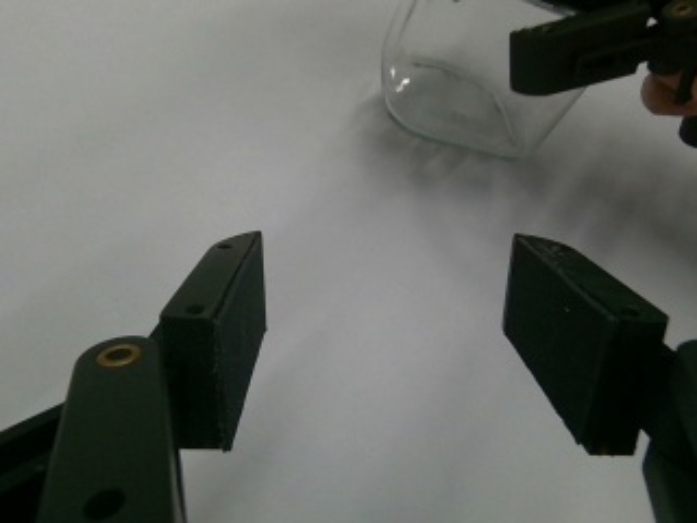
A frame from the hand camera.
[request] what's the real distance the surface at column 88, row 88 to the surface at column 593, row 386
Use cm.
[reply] approximately 20.9 centimeters
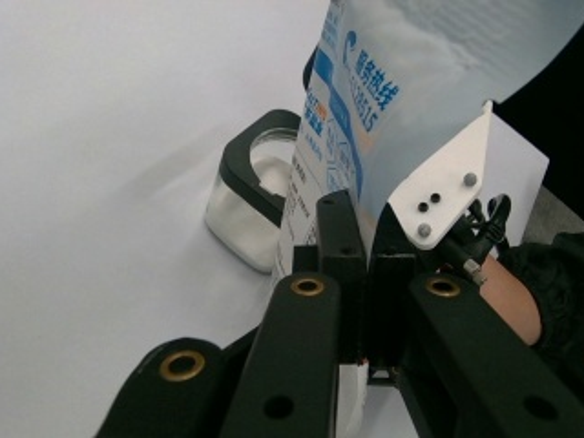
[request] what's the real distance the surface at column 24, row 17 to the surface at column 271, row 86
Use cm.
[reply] approximately 21.5 centimeters
